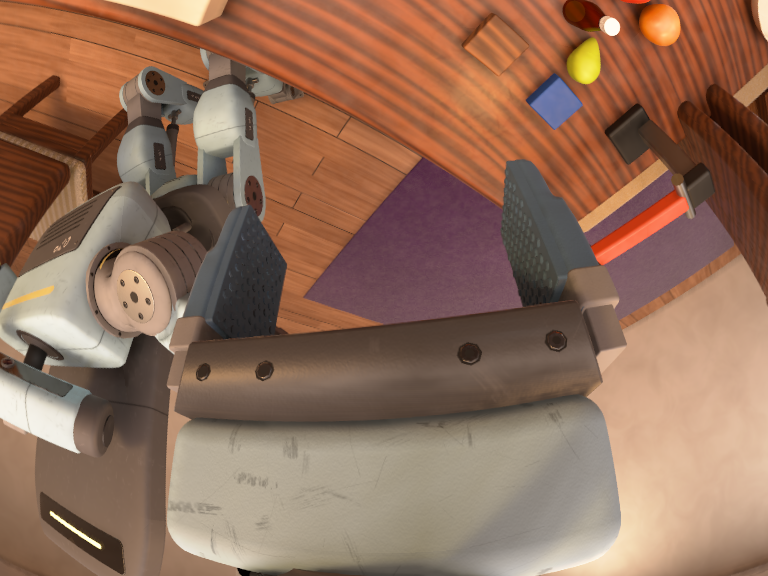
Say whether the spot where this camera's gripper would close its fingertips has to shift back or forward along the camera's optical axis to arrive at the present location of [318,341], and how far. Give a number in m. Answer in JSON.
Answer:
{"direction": "back", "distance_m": 0.058}

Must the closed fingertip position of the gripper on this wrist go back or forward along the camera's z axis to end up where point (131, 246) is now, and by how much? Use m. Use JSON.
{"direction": "forward", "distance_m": 0.183}

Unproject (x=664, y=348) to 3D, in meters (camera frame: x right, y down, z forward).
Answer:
(2.948, 0.636, 2.650)

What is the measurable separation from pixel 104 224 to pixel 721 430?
13.433 feet

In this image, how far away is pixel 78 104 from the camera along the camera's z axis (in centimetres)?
105.8

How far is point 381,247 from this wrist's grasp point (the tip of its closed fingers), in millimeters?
1942

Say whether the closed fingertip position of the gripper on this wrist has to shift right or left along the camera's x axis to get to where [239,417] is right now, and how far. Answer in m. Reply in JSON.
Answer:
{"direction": "left", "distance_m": 0.030}

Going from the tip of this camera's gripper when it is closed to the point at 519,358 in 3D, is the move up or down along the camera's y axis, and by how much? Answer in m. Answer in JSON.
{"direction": "down", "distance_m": 0.041}

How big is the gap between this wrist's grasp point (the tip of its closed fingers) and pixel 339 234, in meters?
1.897

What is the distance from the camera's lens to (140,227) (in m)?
0.426

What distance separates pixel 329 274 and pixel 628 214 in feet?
6.798

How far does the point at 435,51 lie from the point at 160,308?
60.0 cm

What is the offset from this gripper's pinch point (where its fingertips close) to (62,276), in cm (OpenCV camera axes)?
(-43.6, 1.2, 18.2)

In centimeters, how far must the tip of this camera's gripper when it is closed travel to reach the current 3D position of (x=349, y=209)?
175.7

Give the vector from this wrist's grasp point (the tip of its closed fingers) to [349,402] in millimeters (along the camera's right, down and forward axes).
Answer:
(-6, 50, -67)

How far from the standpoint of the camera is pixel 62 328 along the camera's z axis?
28.6 centimetres

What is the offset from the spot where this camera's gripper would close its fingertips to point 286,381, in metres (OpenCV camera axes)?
(-0.019, 0.047, -0.062)

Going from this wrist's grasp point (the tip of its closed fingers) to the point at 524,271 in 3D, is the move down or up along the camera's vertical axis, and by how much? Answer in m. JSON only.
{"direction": "down", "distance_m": 0.022}

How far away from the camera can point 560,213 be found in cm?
8.7

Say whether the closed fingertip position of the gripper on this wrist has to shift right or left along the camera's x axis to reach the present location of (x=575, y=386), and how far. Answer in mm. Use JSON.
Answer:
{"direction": "right", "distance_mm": 36}
